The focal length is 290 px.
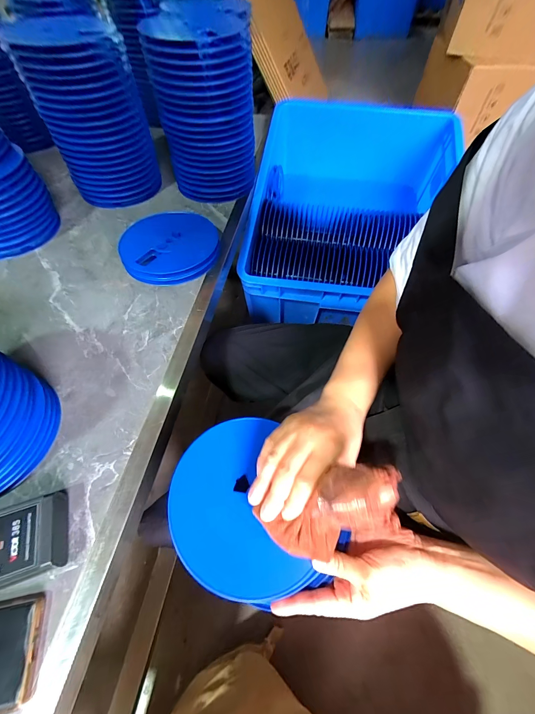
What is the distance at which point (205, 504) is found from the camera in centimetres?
28.9

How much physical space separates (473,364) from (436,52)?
70.08 inches

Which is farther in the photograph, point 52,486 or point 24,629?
point 52,486

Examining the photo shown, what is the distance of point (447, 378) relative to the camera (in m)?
0.24

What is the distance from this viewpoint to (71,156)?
576mm

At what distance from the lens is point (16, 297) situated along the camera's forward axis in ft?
1.64

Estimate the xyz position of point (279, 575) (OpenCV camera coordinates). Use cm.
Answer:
(1.2, 21.4, 27.2)

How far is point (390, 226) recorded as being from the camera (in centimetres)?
67.3

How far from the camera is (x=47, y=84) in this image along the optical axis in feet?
1.60

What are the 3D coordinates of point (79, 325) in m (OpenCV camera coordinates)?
(-0.292, -0.046, 0.465)

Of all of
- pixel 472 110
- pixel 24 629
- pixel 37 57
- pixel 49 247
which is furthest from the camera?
pixel 472 110

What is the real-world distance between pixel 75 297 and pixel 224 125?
1.302 ft

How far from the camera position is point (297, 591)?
0.899 feet

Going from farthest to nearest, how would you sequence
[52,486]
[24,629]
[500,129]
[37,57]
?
[37,57]
[52,486]
[24,629]
[500,129]

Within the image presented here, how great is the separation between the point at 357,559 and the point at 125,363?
0.38 m

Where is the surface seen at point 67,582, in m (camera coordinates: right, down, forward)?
(-0.196, 0.224, 0.280)

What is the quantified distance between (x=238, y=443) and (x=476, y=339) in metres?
0.25

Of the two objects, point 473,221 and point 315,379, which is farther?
point 315,379

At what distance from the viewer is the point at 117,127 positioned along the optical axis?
55.2 cm

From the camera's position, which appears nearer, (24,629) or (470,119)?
(24,629)

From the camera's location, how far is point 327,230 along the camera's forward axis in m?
0.73

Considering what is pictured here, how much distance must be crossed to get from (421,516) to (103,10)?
1.11 m

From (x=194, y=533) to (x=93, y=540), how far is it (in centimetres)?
12.1
